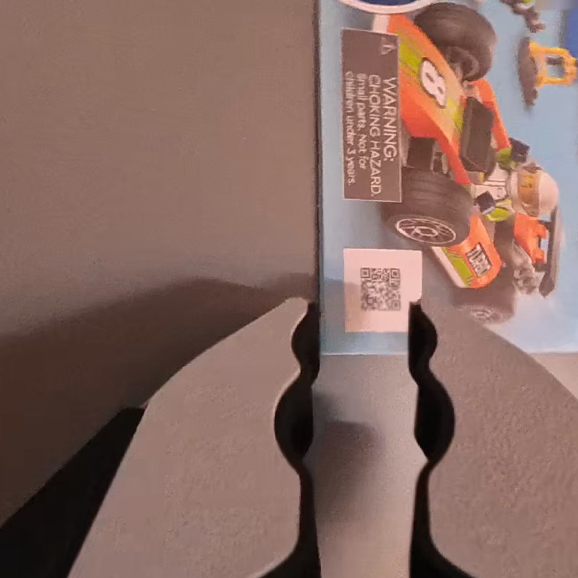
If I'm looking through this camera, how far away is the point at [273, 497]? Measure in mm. 78
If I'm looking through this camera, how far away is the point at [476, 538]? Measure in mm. 69
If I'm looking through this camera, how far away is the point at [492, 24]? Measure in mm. 173
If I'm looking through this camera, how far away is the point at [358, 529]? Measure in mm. 161
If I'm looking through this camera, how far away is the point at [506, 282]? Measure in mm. 170
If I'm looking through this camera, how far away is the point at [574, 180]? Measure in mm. 175
